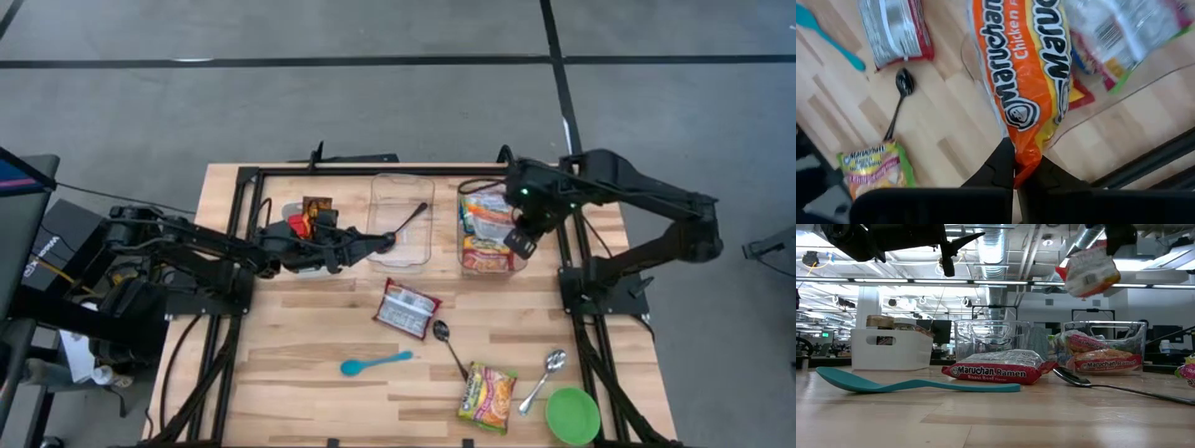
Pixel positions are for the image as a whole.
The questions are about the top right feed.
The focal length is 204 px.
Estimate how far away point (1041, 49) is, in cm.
8.4
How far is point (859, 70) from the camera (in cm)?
38.5
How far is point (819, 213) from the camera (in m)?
0.456
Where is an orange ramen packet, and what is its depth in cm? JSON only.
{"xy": [1023, 75], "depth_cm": 8.1}
